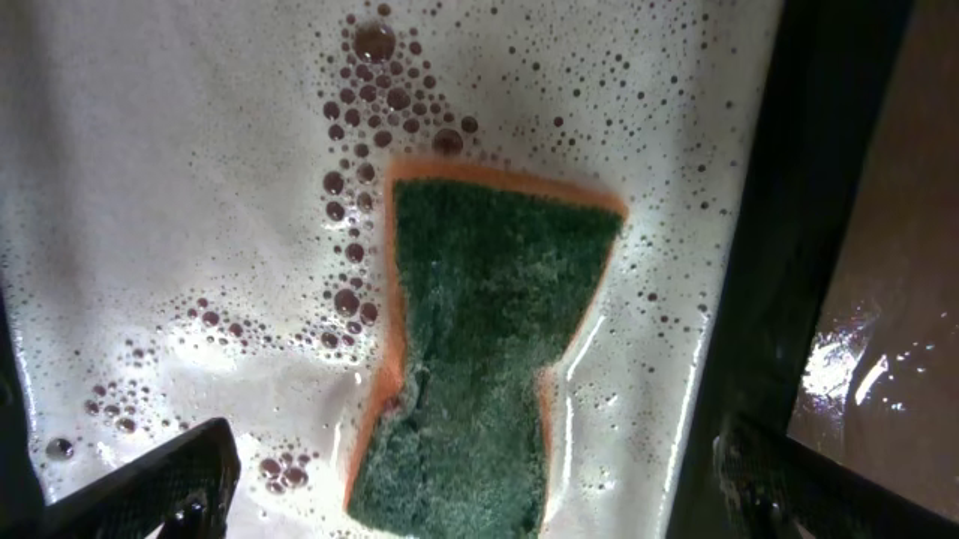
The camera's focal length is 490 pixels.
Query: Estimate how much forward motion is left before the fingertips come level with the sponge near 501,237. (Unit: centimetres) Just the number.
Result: 3.4
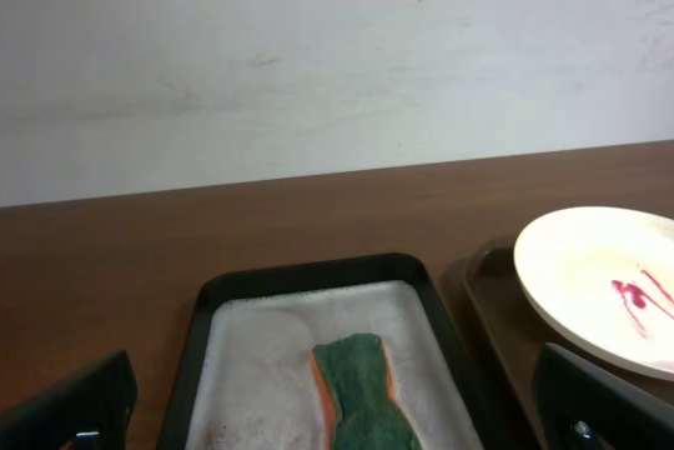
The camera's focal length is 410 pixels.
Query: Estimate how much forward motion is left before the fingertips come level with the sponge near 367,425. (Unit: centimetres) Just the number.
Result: 9.8
